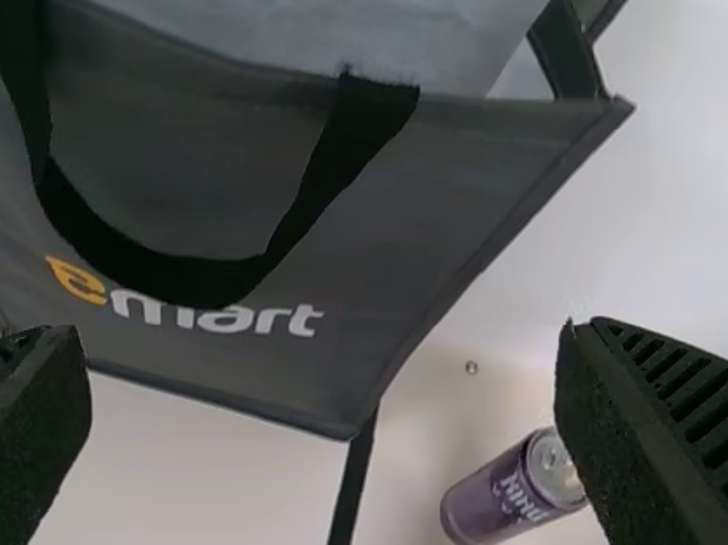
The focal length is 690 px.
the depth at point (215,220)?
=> Point (215,220) sits about 29.4cm away.
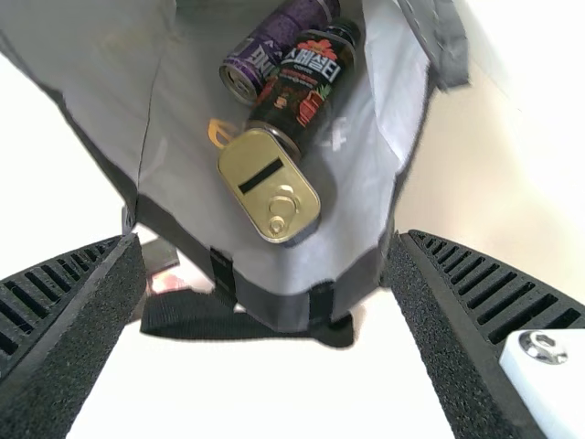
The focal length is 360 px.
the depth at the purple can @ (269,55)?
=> The purple can @ (269,55) sits about 36.2cm away.
